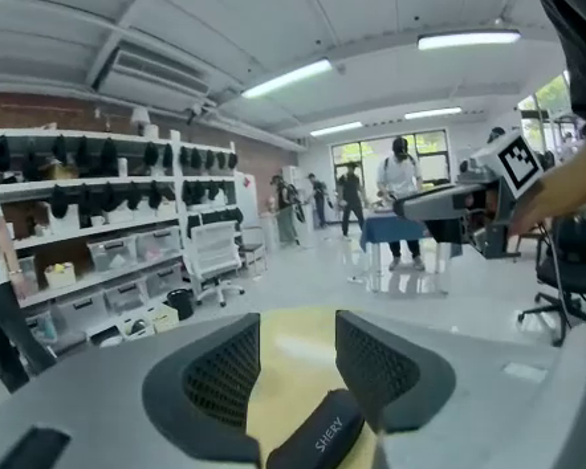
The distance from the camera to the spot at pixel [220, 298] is 2.2 metres.
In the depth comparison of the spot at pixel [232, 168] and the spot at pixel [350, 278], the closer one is the spot at pixel [350, 278].
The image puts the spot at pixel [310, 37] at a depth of 1.8 metres.
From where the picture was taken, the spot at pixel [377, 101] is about 3.6 metres away.
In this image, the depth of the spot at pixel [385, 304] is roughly 1.7 metres.
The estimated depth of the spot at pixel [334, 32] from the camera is 1.7 metres.
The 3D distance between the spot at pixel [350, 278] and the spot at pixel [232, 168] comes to 2.3 metres.
